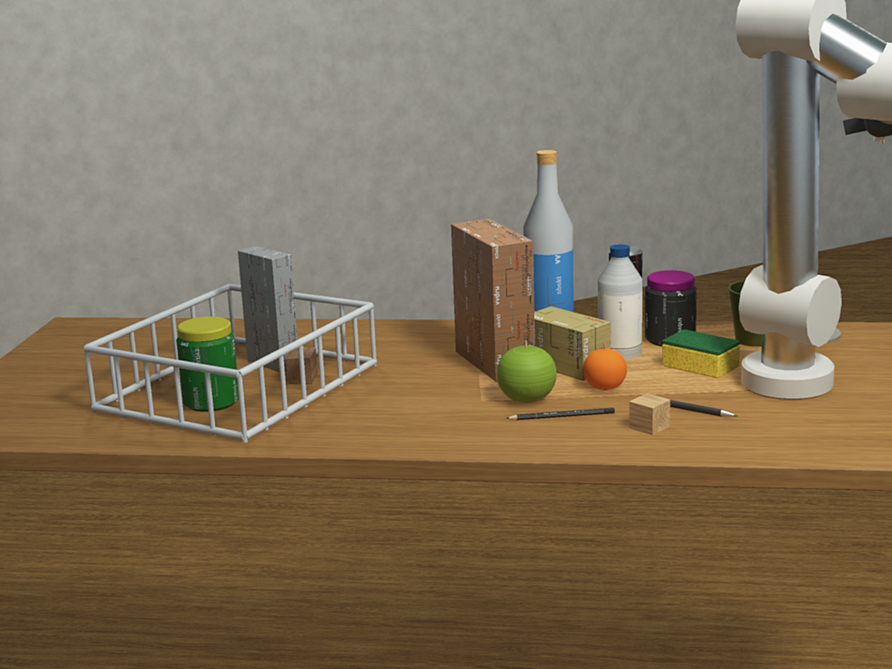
[INFO] est. distance the spot at pixel column 501, row 233 to the pen at column 700, row 409: 0.39 m
[INFO] lens-to-spot at pixel column 31, row 236 distance: 4.47 m
[INFO] depth to the pen at column 700, row 409: 1.89 m
[INFO] the spot at pixel column 599, row 363 camera depth: 1.96 m
